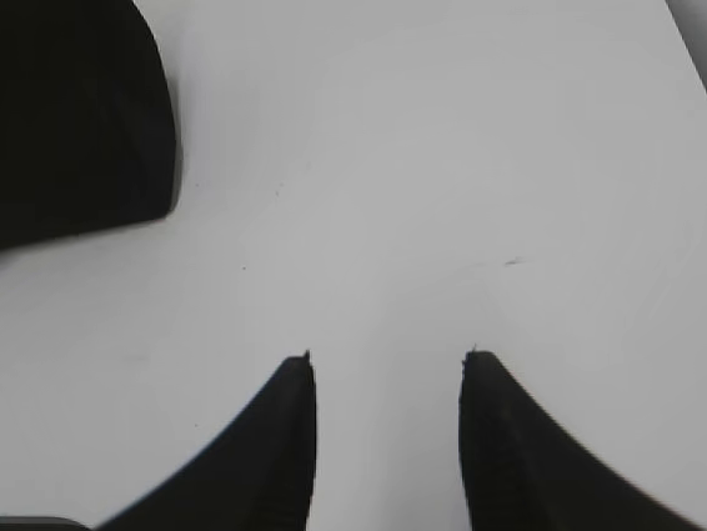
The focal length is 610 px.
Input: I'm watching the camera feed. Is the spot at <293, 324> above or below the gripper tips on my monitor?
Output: Above.
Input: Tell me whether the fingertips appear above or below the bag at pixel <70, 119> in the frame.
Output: Below.
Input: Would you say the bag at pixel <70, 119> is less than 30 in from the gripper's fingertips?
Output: Yes.
